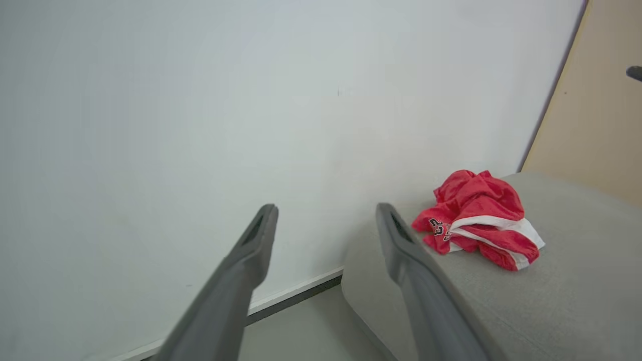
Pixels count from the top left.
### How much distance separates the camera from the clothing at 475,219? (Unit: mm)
approximately 453 millimetres

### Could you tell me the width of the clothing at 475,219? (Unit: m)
approximately 0.151 metres

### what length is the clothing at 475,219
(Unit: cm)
approximately 23.4 centimetres

